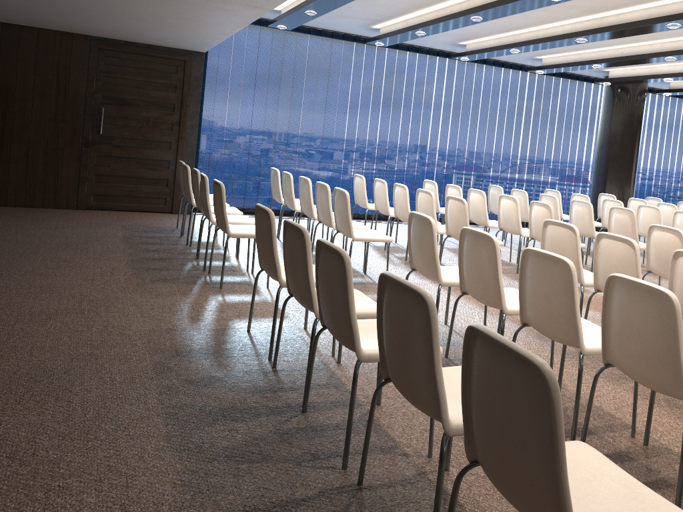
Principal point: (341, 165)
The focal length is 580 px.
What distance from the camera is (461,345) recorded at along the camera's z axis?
4125mm

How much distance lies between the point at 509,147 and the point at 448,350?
804cm

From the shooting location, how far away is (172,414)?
2728 millimetres

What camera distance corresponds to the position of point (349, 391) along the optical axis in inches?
125

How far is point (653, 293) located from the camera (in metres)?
2.38

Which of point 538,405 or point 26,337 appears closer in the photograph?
point 538,405

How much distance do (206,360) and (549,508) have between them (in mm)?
2417

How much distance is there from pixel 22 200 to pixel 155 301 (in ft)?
15.3

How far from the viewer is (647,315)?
239 centimetres

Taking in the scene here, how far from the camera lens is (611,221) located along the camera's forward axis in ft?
23.4

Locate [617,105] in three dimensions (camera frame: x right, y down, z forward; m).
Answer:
(5.36, -1.18, 11.33)

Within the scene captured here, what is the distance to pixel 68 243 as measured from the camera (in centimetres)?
611

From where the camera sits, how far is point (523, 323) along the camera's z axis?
10.6 ft

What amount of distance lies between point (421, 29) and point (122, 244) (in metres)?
4.55

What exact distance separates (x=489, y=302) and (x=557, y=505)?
219cm

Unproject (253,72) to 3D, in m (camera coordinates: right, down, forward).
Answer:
(-1.40, -1.49, 9.31)

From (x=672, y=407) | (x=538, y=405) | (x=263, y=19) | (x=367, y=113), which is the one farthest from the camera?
(x=367, y=113)

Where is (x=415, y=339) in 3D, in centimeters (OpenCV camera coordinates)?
(25, 57, 193)

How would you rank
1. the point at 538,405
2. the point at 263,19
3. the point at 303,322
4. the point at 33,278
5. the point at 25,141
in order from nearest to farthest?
1. the point at 538,405
2. the point at 303,322
3. the point at 33,278
4. the point at 25,141
5. the point at 263,19

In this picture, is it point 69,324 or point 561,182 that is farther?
point 561,182

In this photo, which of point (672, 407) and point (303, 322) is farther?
point (303, 322)

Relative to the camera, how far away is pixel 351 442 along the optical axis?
264 cm

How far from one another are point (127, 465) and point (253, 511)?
56 centimetres
